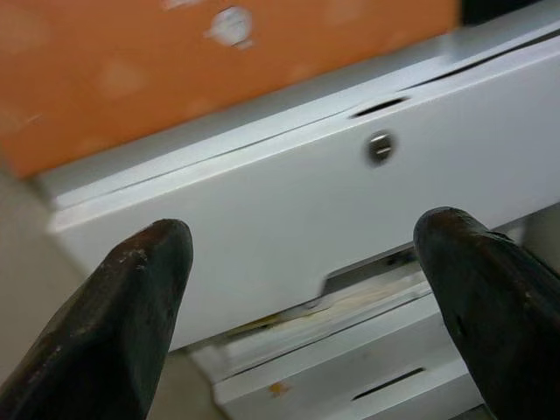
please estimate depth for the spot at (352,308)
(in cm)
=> 40.8 cm
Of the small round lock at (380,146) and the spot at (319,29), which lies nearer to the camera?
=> the spot at (319,29)
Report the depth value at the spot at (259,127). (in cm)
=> 22.1 cm
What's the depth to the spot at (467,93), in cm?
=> 22.4 cm
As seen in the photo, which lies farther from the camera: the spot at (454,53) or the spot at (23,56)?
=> the spot at (454,53)
